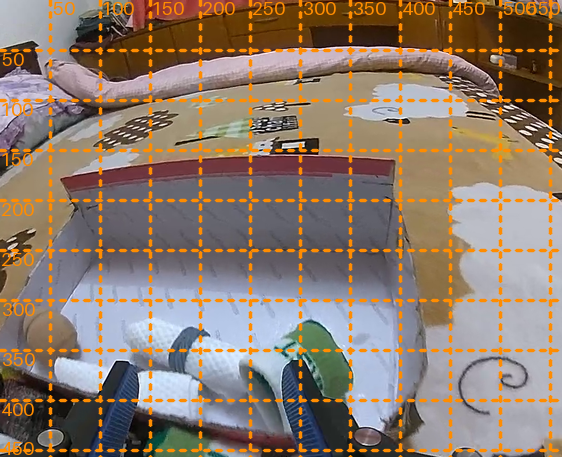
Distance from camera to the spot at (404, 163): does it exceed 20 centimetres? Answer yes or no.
yes

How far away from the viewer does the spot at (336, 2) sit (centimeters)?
200.2

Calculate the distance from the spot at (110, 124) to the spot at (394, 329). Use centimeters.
101.3

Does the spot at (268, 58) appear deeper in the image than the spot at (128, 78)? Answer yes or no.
no

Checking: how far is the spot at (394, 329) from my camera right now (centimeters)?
22.5

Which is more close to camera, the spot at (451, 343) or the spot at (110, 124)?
spot at (451, 343)

